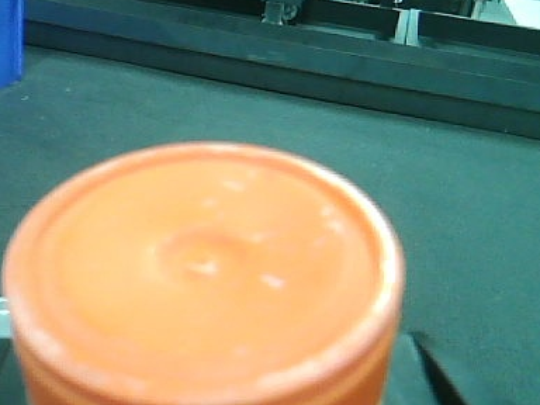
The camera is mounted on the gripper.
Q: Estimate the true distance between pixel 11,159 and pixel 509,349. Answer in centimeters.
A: My estimate is 52.7 centimeters.
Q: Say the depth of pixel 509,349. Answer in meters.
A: It's roughly 0.574 meters from the lens.
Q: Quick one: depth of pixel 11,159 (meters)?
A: That's 0.744 meters.
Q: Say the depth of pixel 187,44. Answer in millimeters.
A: Approximately 1068 millimeters.
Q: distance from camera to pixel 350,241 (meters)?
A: Pixel 350,241 sits about 0.082 meters away.
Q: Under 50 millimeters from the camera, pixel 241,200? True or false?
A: false
